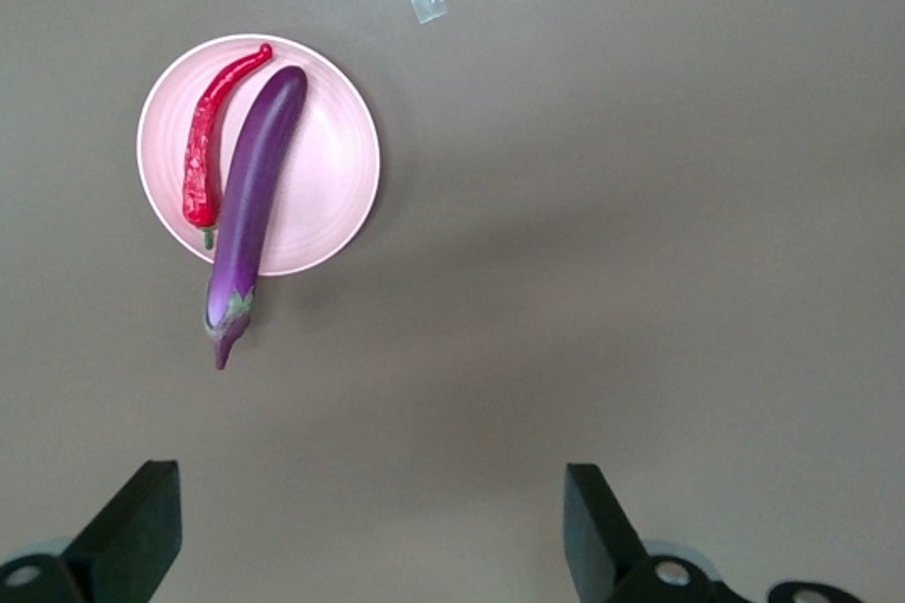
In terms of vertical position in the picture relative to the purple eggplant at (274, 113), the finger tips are further down.
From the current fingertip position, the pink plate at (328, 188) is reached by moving 7 centimeters to the left, 6 centimeters up and 40 centimeters forward.
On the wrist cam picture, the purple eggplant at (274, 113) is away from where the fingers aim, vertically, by 12 centimeters up.
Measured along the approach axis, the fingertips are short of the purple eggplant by 35 centimeters.
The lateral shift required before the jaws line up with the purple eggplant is 10 centimeters to the left.
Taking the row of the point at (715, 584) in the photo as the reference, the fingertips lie above it.
